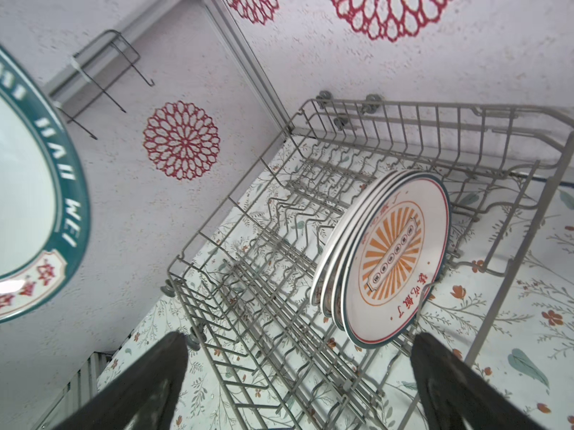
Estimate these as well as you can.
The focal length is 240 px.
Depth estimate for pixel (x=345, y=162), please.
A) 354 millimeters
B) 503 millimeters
B) 503 millimeters
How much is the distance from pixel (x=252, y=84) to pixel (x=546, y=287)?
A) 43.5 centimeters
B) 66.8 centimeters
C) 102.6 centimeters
B) 66.8 centimeters
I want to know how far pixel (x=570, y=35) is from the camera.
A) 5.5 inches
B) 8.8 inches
B) 8.8 inches
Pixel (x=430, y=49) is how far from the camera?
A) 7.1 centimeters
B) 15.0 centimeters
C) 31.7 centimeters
C) 31.7 centimeters
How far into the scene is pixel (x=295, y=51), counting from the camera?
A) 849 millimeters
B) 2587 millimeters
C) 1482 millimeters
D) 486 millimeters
D) 486 millimeters
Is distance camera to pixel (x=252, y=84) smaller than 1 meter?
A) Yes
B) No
A) Yes
